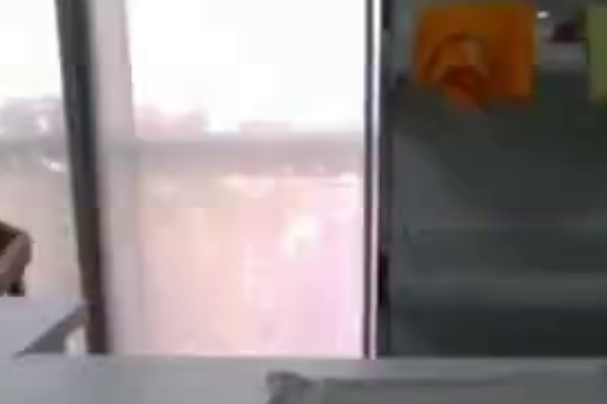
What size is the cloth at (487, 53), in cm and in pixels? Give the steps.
Physical size: about 17.8 cm
Edge pixels: (413, 53), (534, 53)
Apparent size = 534 - 413 = 121 px
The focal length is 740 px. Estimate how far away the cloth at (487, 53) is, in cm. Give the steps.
Depth = focal length * physical size / apparent size = 740 * 17.8 / 121 = 108.9 cm
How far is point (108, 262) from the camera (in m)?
1.864
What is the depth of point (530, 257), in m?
1.332
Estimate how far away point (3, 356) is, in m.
0.674
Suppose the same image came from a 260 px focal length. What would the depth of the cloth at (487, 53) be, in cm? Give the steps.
Depth = focal length * physical size / apparent size = 260 * 17.8 / 121 = 38.2 cm
